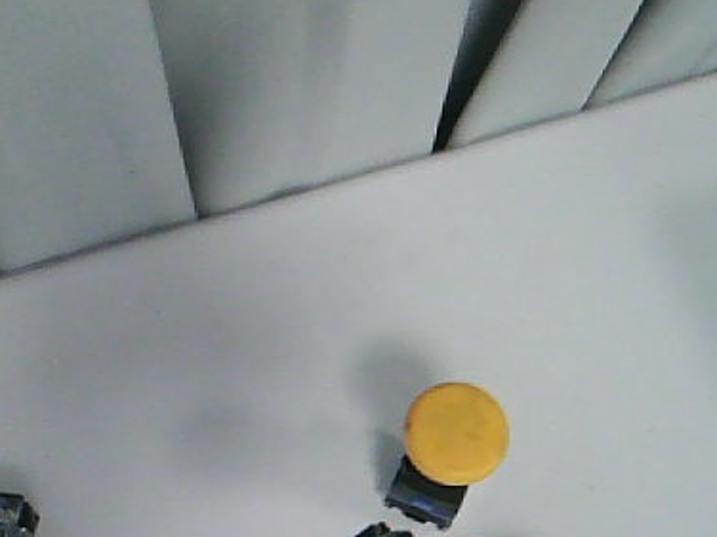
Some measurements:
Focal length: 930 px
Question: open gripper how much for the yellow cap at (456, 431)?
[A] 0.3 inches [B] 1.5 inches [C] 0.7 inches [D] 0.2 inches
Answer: B

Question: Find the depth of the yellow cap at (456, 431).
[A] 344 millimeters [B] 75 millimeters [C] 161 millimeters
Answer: A

